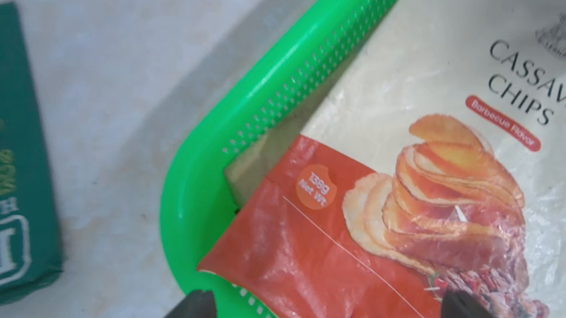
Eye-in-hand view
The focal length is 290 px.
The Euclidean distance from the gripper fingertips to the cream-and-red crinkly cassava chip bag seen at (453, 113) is 13 cm.
